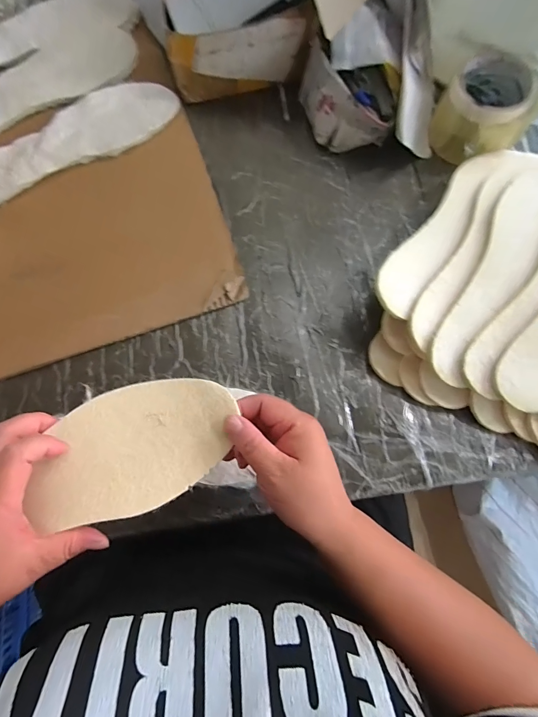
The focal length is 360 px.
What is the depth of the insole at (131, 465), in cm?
28.1
